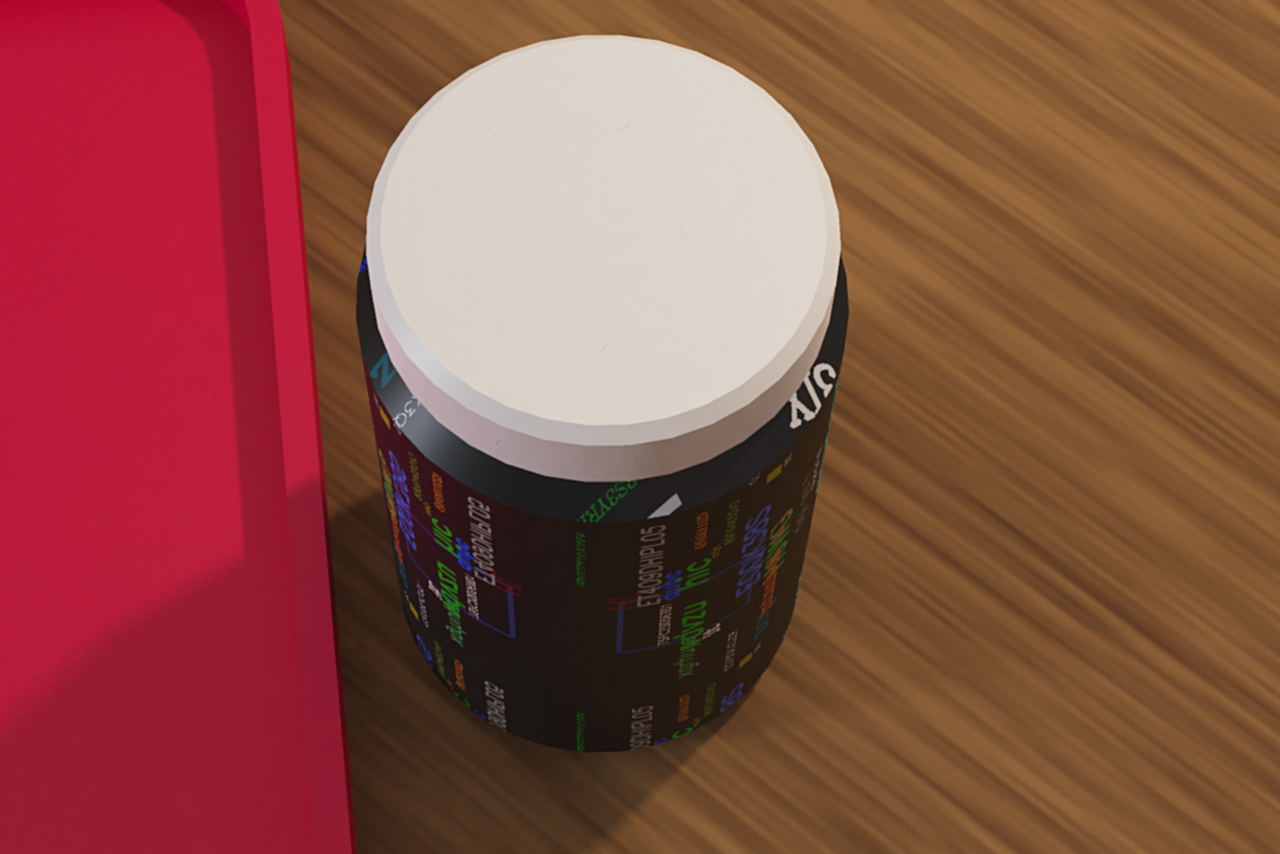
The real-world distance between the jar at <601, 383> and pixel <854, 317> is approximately 149 mm.
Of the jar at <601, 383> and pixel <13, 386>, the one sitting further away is pixel <13, 386>.
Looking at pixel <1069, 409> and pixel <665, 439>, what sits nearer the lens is pixel <665, 439>.
